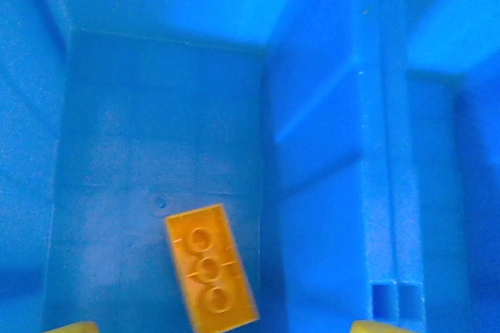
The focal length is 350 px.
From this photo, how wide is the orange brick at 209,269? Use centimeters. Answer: 3.6 cm.
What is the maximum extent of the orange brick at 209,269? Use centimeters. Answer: 6.7 cm.
